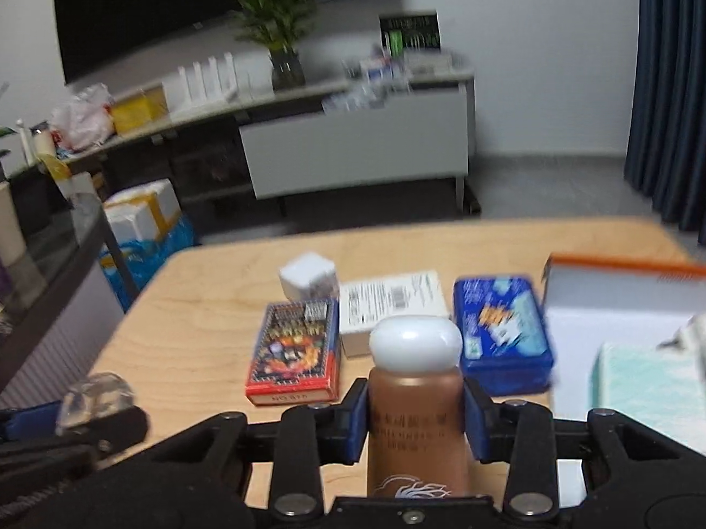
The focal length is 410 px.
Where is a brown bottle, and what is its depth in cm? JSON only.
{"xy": [416, 409], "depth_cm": 11.6}
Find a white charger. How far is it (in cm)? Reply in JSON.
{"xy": [307, 274], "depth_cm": 32.4}
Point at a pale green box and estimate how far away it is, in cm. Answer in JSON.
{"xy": [648, 392], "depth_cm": 19.4}
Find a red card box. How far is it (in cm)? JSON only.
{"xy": [297, 352], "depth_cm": 26.3}
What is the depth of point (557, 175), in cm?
152.1
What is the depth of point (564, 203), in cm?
132.4
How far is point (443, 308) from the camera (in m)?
0.28
